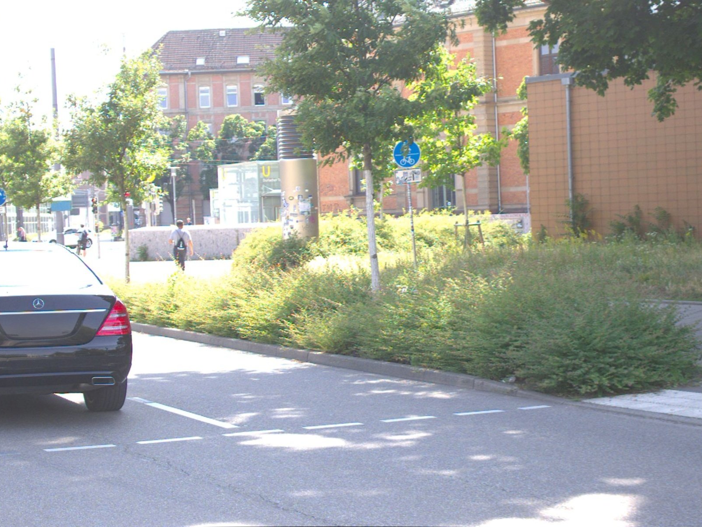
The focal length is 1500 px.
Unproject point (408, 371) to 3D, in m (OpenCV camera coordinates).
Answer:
(0.61, 1.14, 15.94)

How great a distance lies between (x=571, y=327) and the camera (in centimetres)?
1359

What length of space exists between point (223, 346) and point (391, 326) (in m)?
4.66

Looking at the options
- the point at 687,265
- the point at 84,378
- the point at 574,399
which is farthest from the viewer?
the point at 687,265

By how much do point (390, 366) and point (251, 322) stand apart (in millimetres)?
4211

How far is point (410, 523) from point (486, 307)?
7.26m

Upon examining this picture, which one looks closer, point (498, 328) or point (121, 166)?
point (498, 328)

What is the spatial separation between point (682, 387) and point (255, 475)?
5.42 m

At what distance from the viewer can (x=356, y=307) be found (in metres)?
18.4

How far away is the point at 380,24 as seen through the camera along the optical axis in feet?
58.8

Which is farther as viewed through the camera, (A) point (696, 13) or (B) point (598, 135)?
(B) point (598, 135)

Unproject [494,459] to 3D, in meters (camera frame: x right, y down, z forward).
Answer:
(0.96, 1.30, 10.05)

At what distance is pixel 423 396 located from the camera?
14.1 metres

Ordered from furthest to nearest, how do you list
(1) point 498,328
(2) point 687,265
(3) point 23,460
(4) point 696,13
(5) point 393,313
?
(2) point 687,265, (4) point 696,13, (5) point 393,313, (1) point 498,328, (3) point 23,460

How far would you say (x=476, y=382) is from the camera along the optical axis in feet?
47.7

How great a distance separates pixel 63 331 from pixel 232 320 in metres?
9.46

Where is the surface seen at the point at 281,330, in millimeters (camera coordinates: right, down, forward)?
(-907, 864, 19595)

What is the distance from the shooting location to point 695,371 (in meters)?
14.0

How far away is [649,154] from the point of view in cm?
3874

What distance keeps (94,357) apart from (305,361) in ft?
21.2

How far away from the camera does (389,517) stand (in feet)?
26.7

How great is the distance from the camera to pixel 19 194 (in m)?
47.5
